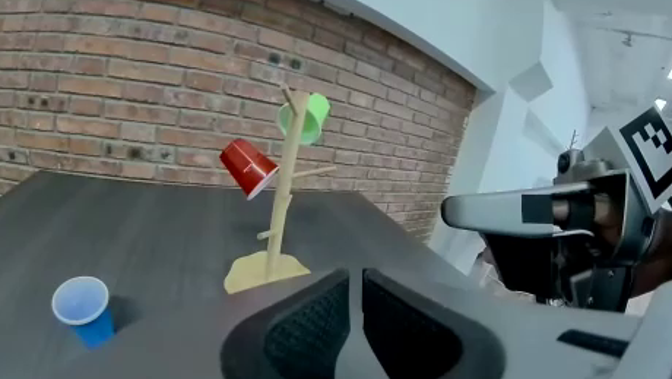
Operator: What does the red cup measure across? A rough figure will do.
Robot: To fit around the red cup, the fingers should spread 54 millimeters.
Operator: Give me the range from the camera to the red cup. A rough figure will do.
Robot: Measured from the camera, the red cup is 302 millimeters away.
